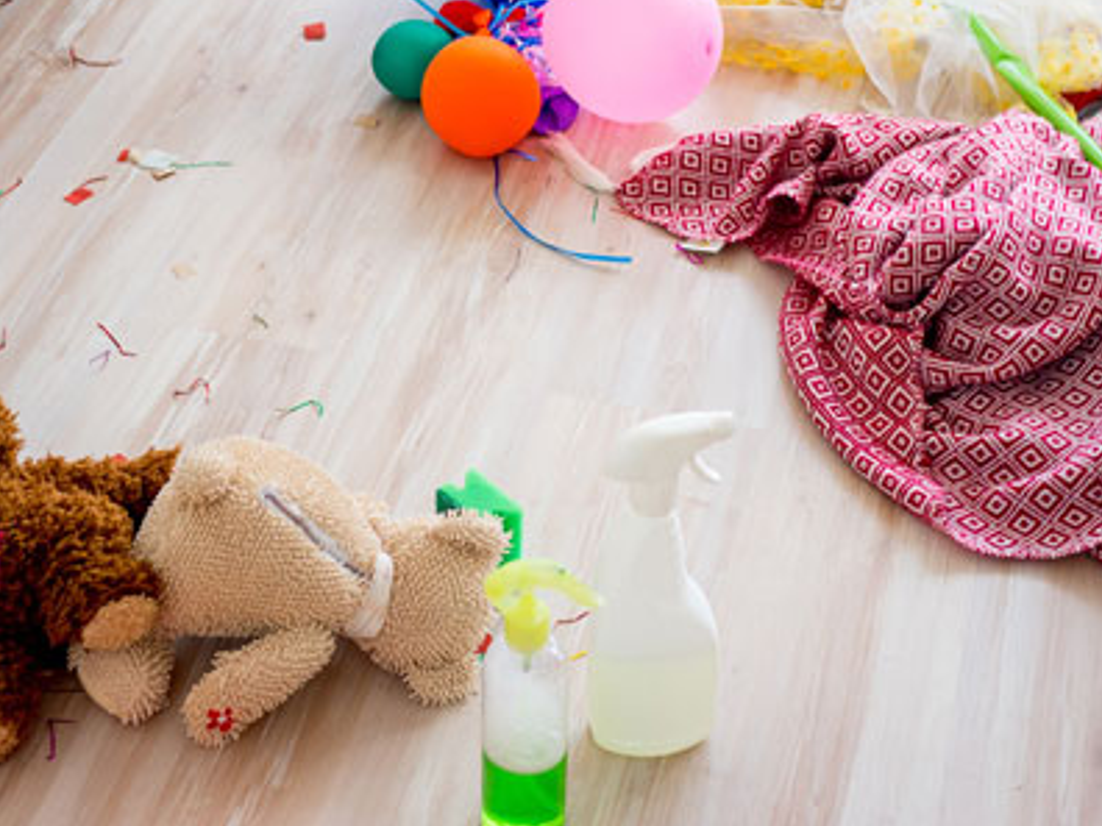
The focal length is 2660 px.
the orange balloon @ (480,95) grasp width	0.1 metres
the orange balloon @ (480,95)-the spray bottle @ (655,599) closer to camera	the spray bottle
estimated 3D distance, the spray bottle @ (655,599) to the orange balloon @ (480,95)	0.7 metres
